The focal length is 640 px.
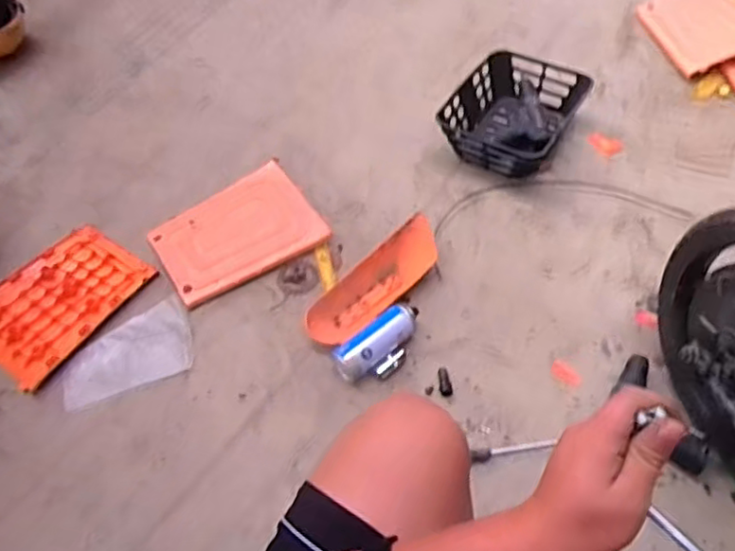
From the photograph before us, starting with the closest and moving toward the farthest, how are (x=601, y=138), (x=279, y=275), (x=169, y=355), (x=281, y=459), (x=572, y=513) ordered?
(x=572, y=513) → (x=281, y=459) → (x=169, y=355) → (x=279, y=275) → (x=601, y=138)

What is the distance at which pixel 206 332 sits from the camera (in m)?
1.259

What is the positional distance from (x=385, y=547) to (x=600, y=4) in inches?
75.87

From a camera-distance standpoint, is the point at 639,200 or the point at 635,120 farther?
the point at 635,120

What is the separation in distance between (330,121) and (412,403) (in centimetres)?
121.7

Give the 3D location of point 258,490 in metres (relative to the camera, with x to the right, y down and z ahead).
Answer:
(-0.178, 0.351, 1.044)

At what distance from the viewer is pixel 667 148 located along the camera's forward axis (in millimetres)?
1543

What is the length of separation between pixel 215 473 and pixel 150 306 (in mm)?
377

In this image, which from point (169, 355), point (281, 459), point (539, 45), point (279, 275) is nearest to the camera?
point (281, 459)

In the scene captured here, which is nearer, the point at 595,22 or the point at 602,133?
the point at 602,133

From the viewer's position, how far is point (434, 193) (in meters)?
1.459

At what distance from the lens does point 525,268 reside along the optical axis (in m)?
1.334

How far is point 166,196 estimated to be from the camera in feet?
4.906

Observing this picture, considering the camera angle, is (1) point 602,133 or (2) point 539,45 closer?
(1) point 602,133

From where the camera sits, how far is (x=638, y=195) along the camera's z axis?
56.45 inches

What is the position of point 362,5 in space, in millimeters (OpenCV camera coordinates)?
(-16, -859, 2026)

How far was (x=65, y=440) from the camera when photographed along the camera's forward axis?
1.124 m

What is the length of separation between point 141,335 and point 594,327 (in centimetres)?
87.8

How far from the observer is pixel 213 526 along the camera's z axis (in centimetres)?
101.6

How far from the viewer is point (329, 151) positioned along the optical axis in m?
1.581

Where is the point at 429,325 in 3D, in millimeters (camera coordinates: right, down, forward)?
(121, 97, 1243)

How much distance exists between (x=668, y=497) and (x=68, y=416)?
1.029 metres

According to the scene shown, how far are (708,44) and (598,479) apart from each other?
1709 mm
